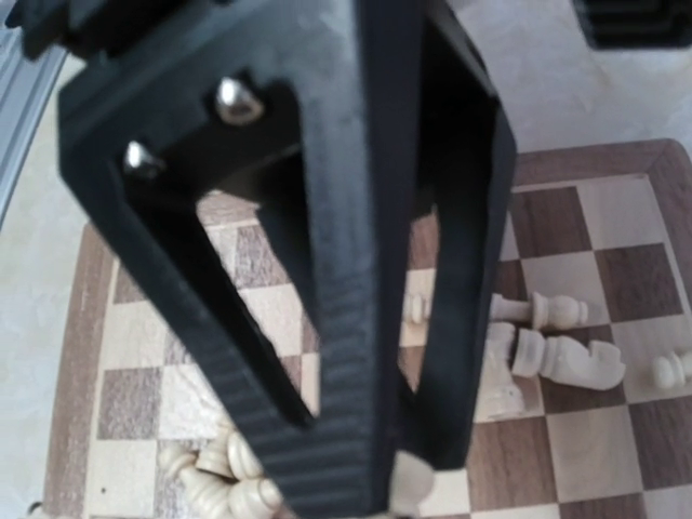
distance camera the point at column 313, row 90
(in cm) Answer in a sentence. The distance from the camera to the point at column 313, row 90 is 6.8 cm.
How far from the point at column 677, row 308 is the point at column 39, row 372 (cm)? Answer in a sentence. In the real scene, the point at column 39, row 372 and the point at column 677, row 308 are separated by 29.4 cm, point to point.
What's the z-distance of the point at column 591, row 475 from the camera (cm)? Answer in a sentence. Looking through the camera, the point at column 591, row 475 is about 17.0 cm away.
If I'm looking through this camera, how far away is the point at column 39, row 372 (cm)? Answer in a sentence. From the lens, the point at column 39, row 372 is about 26.0 cm away.
